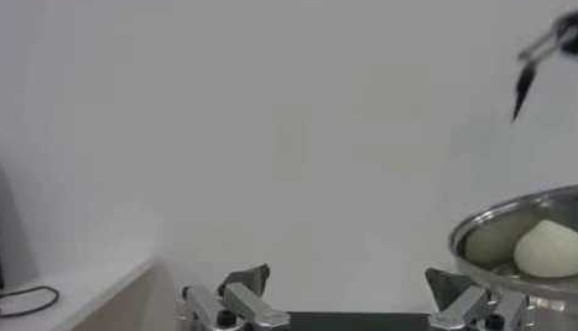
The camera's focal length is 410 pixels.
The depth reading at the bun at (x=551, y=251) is 16 in.
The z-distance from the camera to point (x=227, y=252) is 29 in.
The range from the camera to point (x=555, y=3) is 25 in.
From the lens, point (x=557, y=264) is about 16 in away.
